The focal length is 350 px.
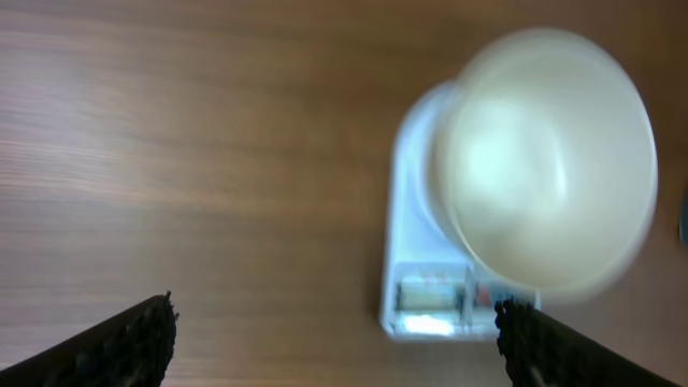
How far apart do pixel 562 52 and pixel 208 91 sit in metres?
0.258

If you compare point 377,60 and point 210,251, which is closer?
point 210,251

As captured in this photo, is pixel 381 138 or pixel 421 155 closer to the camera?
pixel 421 155

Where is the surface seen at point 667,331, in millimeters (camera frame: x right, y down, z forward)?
(350, 149, 376)

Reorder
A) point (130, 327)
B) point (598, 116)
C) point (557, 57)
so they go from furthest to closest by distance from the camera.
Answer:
point (598, 116)
point (557, 57)
point (130, 327)

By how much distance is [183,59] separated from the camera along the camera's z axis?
0.271 meters

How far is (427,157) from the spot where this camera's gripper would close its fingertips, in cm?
16.3

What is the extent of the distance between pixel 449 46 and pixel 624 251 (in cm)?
21.6

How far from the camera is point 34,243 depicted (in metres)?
0.250

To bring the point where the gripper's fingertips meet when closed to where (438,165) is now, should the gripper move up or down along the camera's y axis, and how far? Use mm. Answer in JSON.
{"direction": "up", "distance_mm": 52}

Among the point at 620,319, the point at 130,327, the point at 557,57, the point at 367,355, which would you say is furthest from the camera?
the point at 620,319

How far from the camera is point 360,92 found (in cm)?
30.2

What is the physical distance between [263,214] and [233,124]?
76 millimetres

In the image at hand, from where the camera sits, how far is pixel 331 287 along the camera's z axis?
0.972 feet

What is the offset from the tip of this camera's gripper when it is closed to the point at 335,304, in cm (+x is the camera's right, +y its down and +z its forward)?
(-0.7, 6.0, 20.2)

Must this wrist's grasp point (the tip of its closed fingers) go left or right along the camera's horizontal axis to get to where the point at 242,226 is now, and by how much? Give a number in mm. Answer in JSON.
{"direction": "left", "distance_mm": 82}

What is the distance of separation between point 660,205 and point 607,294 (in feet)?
0.379

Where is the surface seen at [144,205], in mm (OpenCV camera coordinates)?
(-154, 8, 265)

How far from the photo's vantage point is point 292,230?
0.949 feet

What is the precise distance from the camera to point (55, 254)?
0.252 meters

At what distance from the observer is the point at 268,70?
0.935ft

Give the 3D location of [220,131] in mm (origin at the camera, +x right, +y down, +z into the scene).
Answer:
(-99, -50, 277)

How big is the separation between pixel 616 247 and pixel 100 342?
11.64 inches

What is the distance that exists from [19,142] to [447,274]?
34.1 centimetres

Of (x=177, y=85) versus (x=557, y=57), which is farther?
(x=177, y=85)

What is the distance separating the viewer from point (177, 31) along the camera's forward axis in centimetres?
27.0

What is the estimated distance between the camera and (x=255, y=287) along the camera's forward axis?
0.283 metres
